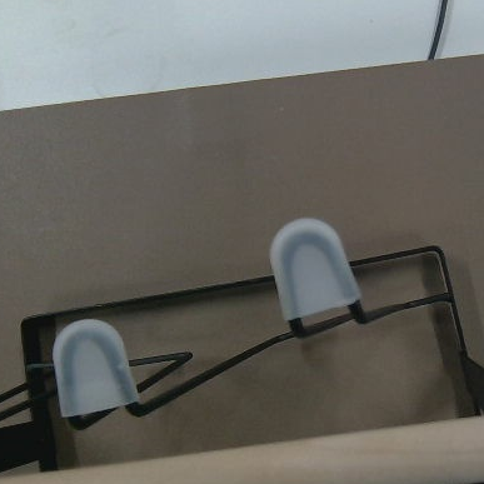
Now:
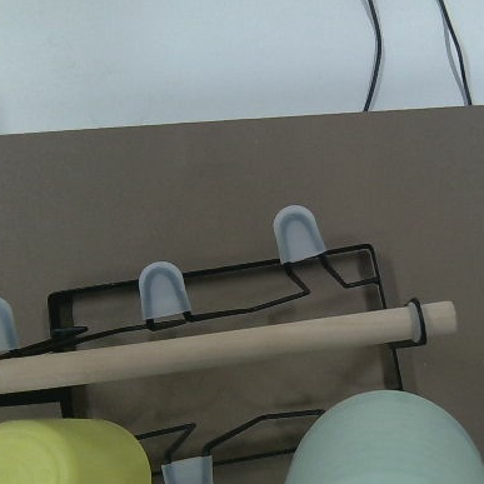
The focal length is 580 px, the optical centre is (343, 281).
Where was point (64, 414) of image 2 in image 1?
[45, 470]
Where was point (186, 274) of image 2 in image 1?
[193, 290]
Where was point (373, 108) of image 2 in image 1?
[440, 55]
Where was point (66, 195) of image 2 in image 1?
[44, 190]
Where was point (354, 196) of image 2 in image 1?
[415, 179]
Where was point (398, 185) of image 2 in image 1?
[477, 161]
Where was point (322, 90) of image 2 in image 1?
[373, 37]
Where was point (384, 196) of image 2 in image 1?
[457, 178]
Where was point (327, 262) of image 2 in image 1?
[378, 271]
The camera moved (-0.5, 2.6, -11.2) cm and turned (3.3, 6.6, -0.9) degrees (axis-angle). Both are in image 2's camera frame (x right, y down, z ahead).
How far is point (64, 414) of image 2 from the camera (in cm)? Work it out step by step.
Same point in image 1: (45, 470)
Lens distortion: small
Without the rotation = (45, 470) rotated by (-3.3, -6.6, 0.9) degrees = (-57, 517)
Disparity in x = -57 − 64 = -121 px
Pixels from centre = -57 − 343 = -400 px
Depth = (focal length × move right − pixels from centre × move ahead) ÷ disparity = (580 × (-0.5) − (-400) × (-11.2)) ÷ (-121) = (-290 − 4480) ÷ (-121) = -4770 ÷ (-121) = 39.4 cm
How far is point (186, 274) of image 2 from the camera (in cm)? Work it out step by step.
Same point in image 1: (193, 290)
Lens distortion: small
Without the rotation = (193, 290) rotated by (-3.3, -6.6, 0.9) degrees = (118, 321)
Disparity in x = 118 − 186 = -68 px
Pixels from centre = 118 − 343 = -225 px
Depth = (focal length × move right − pixels from centre × move ahead) ÷ disparity = (580 × (-0.5) − (-225) × (-11.2)) ÷ (-68) = (-290 − 2520) ÷ (-68) = -2810 ÷ (-68) = 41.3 cm
